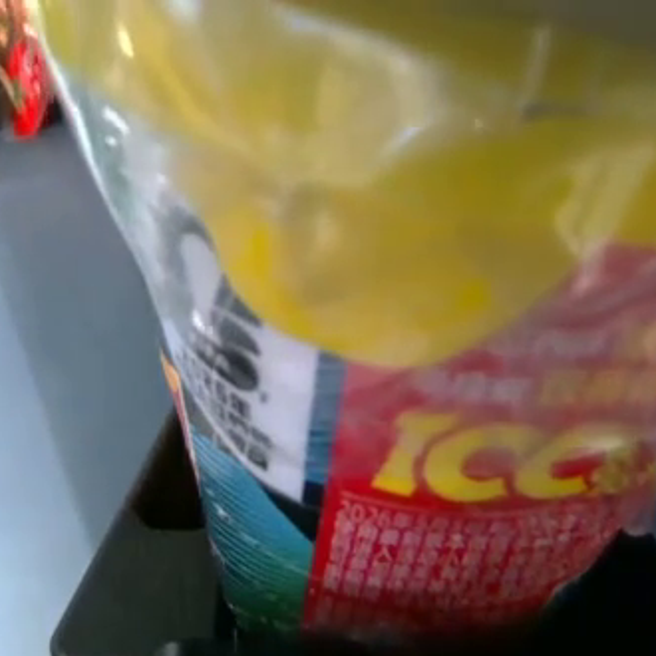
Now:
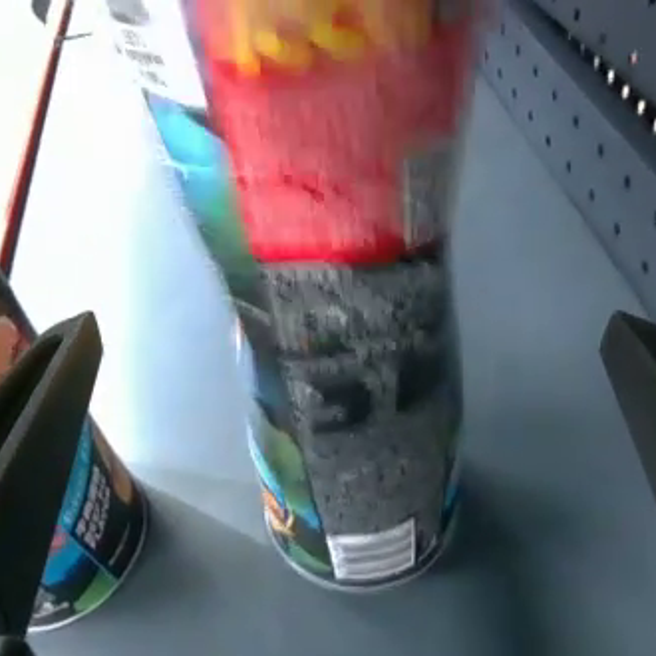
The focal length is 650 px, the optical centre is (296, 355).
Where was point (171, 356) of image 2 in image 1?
[13, 602]
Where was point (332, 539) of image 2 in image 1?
out of view
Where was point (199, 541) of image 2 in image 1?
out of view
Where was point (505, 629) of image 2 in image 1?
out of view
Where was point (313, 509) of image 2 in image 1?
out of view
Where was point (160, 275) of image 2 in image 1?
out of view
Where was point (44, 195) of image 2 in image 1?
out of view
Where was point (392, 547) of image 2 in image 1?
out of view
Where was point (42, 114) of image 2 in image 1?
out of view
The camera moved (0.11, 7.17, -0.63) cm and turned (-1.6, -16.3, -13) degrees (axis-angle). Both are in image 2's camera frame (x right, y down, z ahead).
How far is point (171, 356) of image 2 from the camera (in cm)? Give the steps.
Same point in image 1: (13, 602)
Lens distortion: small
With the camera's turn undone = (13, 602) rotated by (1.6, 16.3, 13) degrees = (173, 518)
Parallax in y = 518 - 356 = 162 px
Pixels from centre = 518 - 355 = 163 px
Depth = (focal length × move down - pixels from centre × move ahead) / parallax = (650 × 7.17 - 163 × (-0.63)) / 162 = (4660.5 - (-102.69)) / 162 = 4763.19 / 162 = 29.4 cm
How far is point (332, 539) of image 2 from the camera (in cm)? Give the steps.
Same point in image 1: out of view, so can't triangulate
Estimated depth ≈ 17.8 cm
